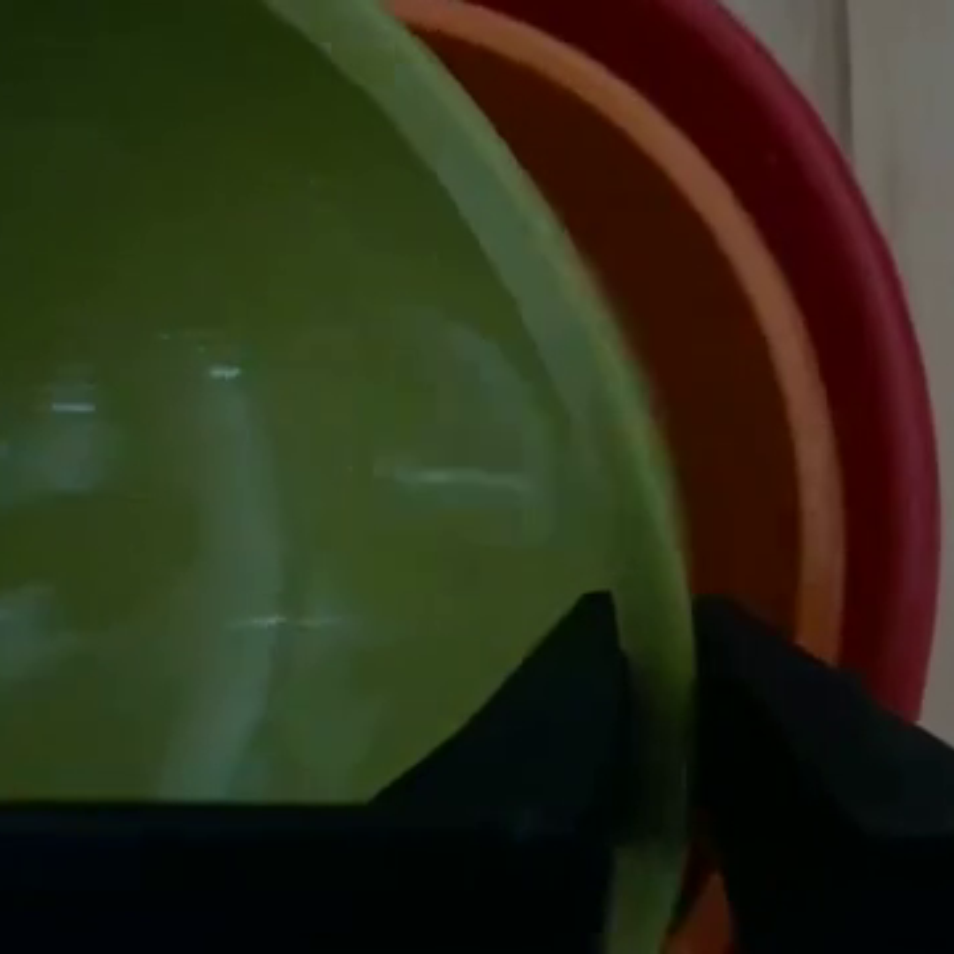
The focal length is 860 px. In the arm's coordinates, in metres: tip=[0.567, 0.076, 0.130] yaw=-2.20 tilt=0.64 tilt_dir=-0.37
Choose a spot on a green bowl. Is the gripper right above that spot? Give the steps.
Green bowl: at (223, 478)
Going straight down, the gripper lands at: (650, 626)
Error right in the image ≈ -0.078 m
Error up in the image ≈ 0.029 m
Image right, in the arm's axes = (cos(yaw), sin(yaw)) = (cos(-2.20), sin(-2.20)) = (-0.589, -0.808)
Image up, in the arm's axes = (-sin(yaw), cos(yaw)) = (0.808, -0.589)
Move = error right × image right + error up × image up = -0.078 × (-0.589, -0.808) + 0.029 × (0.808, -0.589) = (0.069, 0.046) m
Target = tip + move = (0.567, 0.076) + (0.069, 0.046) = (0.636, 0.122) m
Length of the move = √(0.069² + 0.046²) = 0.083 m
Lined up (within 0.02 m)? 0.083 ≥ 0.02, so no
